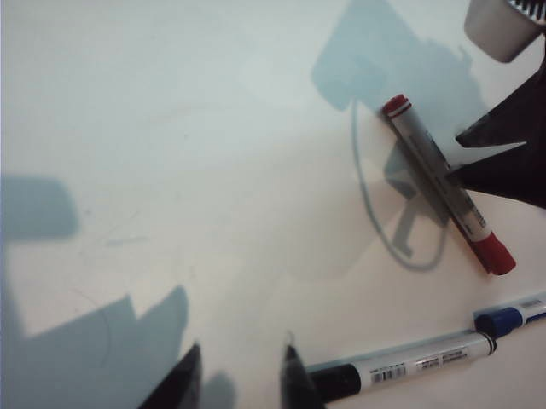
**Range to pixel [509, 123]? Reply in plain English.**
Its depth is about 22.3 cm.

**Pick the farther one: pixel [350, 23] or pixel [168, 330]. Reply in plain English.**
Pixel [350, 23], I'd say.

**Distance from camera: which is greater, pixel [86, 48] or pixel [212, 84]? Reply in plain English.**
Pixel [212, 84], I'd say.

**Is the distance from the camera to pixel [370, 259] smaller than the distance from the camera to pixel [105, 195]? Return a boolean.**
False

